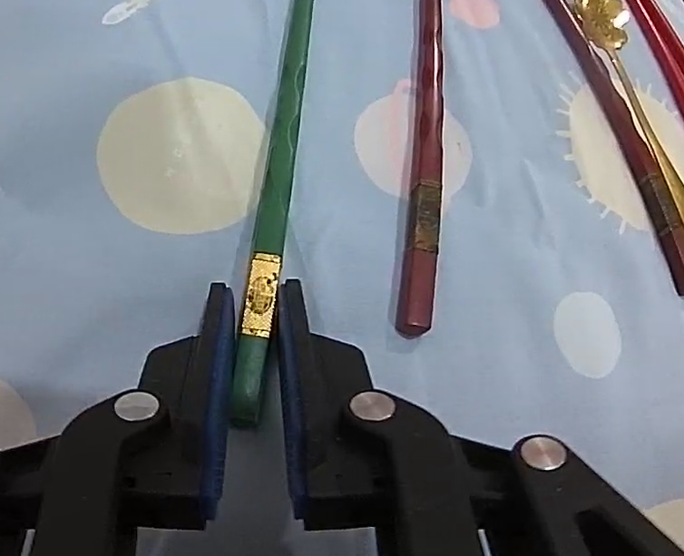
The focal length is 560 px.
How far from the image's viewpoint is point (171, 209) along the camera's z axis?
0.133m

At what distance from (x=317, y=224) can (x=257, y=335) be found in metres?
0.034

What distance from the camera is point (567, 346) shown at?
0.141 meters

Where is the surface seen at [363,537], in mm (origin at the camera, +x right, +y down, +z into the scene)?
(7, 58, 115)

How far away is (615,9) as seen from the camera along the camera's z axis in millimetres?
186

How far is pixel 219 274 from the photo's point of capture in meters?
0.130

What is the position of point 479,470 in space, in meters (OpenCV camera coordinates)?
(0.020, 0.029, 0.077)

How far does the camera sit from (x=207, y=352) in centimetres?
9.4

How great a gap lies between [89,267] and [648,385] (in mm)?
152

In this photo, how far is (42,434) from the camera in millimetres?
107

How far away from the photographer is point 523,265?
147mm

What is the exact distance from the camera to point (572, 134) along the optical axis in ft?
0.547

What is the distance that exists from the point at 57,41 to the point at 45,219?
0.062m

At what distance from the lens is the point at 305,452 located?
0.077 metres

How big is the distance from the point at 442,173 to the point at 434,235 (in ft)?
0.067

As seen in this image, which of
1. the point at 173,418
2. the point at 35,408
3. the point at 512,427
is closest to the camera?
the point at 173,418

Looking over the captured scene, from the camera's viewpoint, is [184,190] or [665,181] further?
[665,181]

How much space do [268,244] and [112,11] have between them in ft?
0.308

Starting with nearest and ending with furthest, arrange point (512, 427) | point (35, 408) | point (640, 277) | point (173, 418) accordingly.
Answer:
1. point (173, 418)
2. point (35, 408)
3. point (512, 427)
4. point (640, 277)

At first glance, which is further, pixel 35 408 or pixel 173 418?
pixel 35 408

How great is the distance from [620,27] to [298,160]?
0.146m

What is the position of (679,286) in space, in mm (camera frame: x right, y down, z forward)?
(106, 8, 153)
